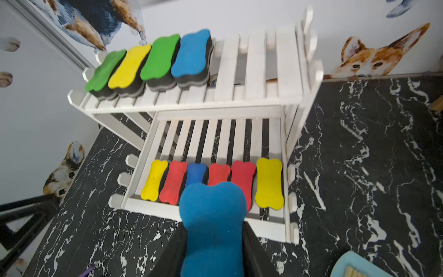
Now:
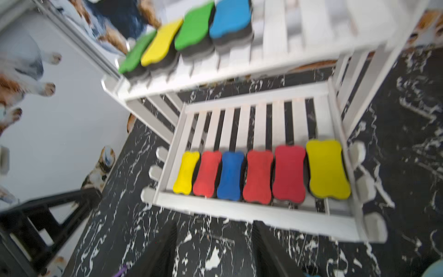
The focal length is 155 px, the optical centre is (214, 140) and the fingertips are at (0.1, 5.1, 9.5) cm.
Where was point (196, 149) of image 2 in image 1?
[166, 158]
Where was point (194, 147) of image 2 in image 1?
[164, 155]
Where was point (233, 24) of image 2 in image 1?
[191, 69]
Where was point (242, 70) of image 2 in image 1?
[197, 106]
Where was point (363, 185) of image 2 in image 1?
[291, 199]
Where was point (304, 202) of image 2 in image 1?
[250, 210]
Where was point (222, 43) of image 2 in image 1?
[182, 82]
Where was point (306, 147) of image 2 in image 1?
[257, 164]
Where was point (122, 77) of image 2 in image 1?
[89, 94]
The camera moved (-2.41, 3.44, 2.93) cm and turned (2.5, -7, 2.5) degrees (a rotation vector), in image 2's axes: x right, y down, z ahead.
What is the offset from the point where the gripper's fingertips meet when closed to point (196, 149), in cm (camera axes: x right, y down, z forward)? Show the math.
Same point in image 1: (166, 158)
Lens distortion: small, but non-square pixels can throw off triangulation
Depth by eye ≈ 30.2 cm
Right of the camera = (x - centre x) · depth / focal length = (196 - 214) · 30.2 / 155 = -3.5 cm
Down from the camera = (y - centre y) · depth / focal length = (149 - 140) · 30.2 / 155 = 1.8 cm
From the fingertips = (right, down, depth) - fingertips = (-3.5, 1.8, 30.2) - (0.1, 5.1, 9.5) = (-3.6, -3.3, 20.7) cm
Would closing now pinch that exact spot? no
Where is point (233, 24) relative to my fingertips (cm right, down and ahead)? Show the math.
Same point in image 1: (191, 69)
Lens distortion: small
Without the rotation = (191, 69) rotated by (-2.5, 7, -2.5) degrees = (208, 78)
Shift in y = 78 - 24 = 54 px
Pixels from centre = 78 - 140 = -62 px
Depth = (focal length · move down - pixels from centre · move ahead) / shift = (155 · 3.44 - (-62) · 2.93) / 54 = (533.2 - (-181.66)) / 54 = 714.86 / 54 = 13.2 cm
Right of the camera ≈ 1.6 cm
Down from the camera ≈ -9.2 cm
From the fingertips = (right, down, depth) - fingertips = (1.6, -9.2, 13.2) - (0.1, 5.1, 9.5) = (1.5, -14.3, 3.7) cm
Would closing now pinch that exact spot? no
